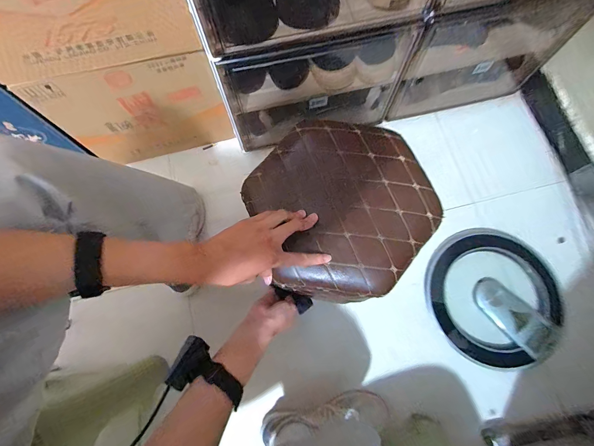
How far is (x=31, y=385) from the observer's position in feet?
1.270

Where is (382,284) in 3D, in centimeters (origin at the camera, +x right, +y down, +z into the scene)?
(12.4, 8.9, 44.3)

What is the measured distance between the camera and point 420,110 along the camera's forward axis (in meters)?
0.929

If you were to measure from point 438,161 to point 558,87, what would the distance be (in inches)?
14.72

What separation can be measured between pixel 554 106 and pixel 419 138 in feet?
1.265

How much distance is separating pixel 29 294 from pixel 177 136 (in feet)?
2.109

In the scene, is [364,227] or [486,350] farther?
[486,350]

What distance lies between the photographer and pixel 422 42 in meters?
0.653

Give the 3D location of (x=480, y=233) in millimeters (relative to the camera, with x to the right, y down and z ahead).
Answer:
(492, 27, 818)

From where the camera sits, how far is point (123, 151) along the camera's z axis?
0.843 m

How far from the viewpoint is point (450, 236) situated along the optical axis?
846 millimetres

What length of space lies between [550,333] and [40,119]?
1296mm

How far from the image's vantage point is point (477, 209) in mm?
872

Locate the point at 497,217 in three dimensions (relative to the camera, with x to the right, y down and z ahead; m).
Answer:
(0.570, -0.015, 0.868)

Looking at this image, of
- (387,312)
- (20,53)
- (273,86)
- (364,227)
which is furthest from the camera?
(387,312)

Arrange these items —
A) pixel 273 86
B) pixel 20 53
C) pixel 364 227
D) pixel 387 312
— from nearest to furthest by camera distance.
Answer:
pixel 364 227, pixel 20 53, pixel 273 86, pixel 387 312

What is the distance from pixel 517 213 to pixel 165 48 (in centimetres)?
97.5

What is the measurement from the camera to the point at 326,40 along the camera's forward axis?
0.580m

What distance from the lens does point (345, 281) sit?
1.450ft

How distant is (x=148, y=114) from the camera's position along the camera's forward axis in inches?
29.26

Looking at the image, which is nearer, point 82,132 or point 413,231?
point 413,231

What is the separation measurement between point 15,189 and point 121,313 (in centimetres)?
57.2
